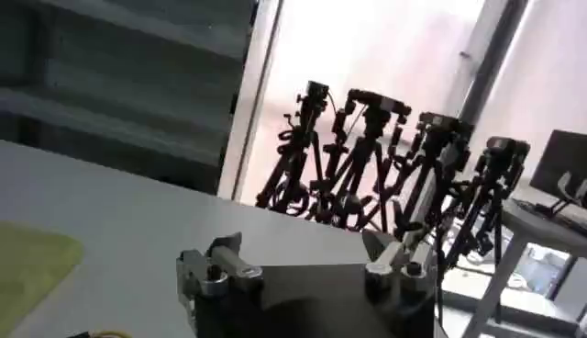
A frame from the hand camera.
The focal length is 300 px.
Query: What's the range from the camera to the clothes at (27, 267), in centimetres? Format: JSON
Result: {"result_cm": 29.4}
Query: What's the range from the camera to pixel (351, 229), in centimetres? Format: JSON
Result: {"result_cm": 130.5}
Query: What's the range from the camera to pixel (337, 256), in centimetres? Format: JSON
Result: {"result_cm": 48.7}
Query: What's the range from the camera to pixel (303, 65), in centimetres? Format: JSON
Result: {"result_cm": 151.0}
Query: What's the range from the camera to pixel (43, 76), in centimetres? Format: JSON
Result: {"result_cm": 130.7}
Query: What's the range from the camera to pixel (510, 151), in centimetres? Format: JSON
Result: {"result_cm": 117.5}
